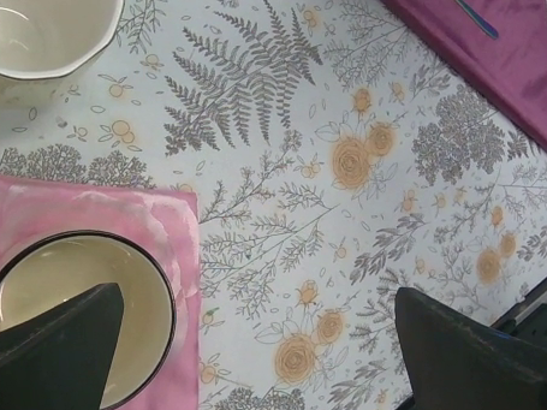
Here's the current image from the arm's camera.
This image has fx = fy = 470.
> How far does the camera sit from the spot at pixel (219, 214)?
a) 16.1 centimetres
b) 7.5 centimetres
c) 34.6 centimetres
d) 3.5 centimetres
c) 34.6 centimetres
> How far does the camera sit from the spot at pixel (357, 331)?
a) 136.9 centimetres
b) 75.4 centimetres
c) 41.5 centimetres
c) 41.5 centimetres
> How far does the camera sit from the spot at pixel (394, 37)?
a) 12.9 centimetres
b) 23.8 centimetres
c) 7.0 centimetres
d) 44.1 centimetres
d) 44.1 centimetres
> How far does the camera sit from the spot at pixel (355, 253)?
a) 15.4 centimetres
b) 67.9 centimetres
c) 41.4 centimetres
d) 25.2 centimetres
c) 41.4 centimetres
